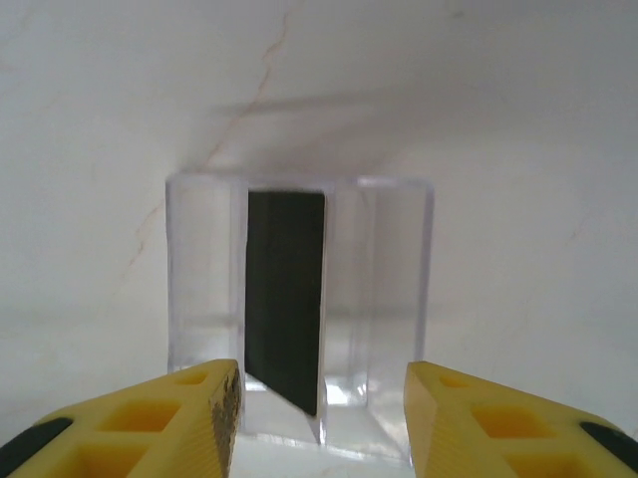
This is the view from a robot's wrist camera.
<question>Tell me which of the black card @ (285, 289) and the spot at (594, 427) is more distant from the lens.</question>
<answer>the black card @ (285, 289)</answer>
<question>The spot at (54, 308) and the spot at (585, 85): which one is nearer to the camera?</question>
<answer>the spot at (585, 85)</answer>
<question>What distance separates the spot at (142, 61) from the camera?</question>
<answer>0.194 m</answer>
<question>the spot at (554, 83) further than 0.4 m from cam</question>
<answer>no</answer>
